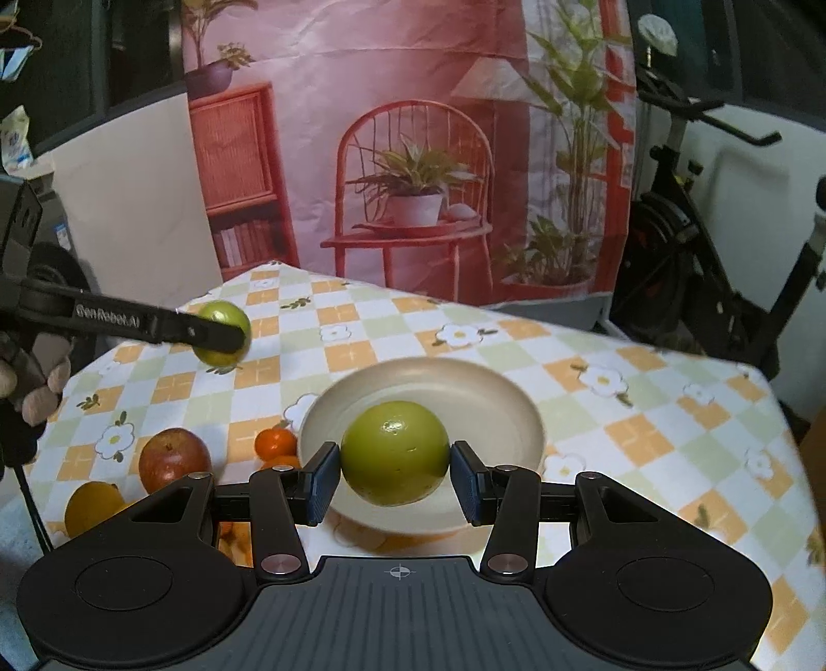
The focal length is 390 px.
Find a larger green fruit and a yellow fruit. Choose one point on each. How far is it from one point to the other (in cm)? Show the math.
Larger green fruit: pixel (397, 446), depth ≈ 13.1 cm
Yellow fruit: pixel (93, 501), depth ≈ 20.7 cm
Difference in the image plane ≈ 23.8 cm
Depth difference = 20.7 - 13.1 = 7.6 cm
Total distance = √(difference in the image plane² + depth difference²) = √(23.8² + 7.6²) = 25.0 cm
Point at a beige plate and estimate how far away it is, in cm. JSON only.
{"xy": [480, 409], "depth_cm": 34.2}
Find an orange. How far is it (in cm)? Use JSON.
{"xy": [273, 443], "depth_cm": 29.1}
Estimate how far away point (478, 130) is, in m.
0.84
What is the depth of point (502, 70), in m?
0.75
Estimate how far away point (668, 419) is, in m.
0.31
